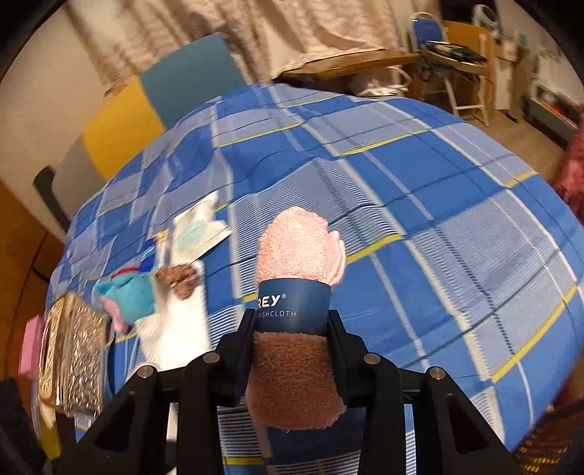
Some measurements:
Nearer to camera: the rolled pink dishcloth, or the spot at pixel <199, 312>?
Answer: rolled pink dishcloth
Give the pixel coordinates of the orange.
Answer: no orange in view
